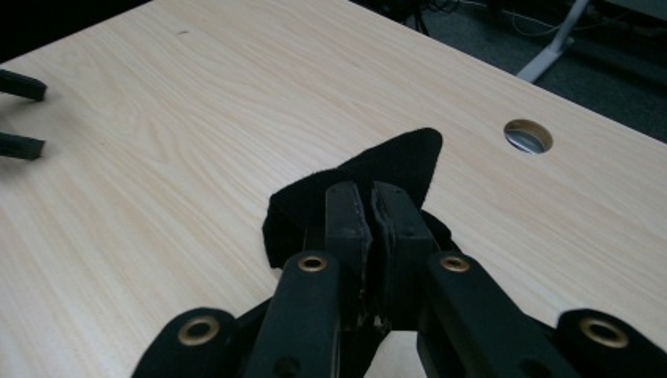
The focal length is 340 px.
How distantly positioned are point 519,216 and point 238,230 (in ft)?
0.817

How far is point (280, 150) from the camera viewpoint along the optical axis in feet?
1.140

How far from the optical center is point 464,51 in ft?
4.748

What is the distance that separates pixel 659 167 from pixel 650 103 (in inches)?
53.02

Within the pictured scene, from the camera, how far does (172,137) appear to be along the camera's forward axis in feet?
1.179

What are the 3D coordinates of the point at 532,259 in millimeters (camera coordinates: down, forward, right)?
(58, 281, 165)

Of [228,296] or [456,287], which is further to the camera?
[228,296]

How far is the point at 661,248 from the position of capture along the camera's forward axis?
0.287 metres

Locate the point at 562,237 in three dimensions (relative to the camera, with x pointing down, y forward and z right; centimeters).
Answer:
(4.2, 29.3, 19.8)

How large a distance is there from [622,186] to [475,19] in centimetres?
152.7

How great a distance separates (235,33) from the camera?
18.42 inches

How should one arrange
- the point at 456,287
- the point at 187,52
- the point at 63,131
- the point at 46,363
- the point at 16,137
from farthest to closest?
1. the point at 187,52
2. the point at 63,131
3. the point at 16,137
4. the point at 46,363
5. the point at 456,287

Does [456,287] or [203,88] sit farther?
[203,88]

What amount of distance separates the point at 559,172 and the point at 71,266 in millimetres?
447

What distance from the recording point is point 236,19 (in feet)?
1.602

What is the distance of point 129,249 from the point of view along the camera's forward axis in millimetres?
288

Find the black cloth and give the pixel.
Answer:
(398, 159)

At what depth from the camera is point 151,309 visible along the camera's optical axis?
0.260 metres
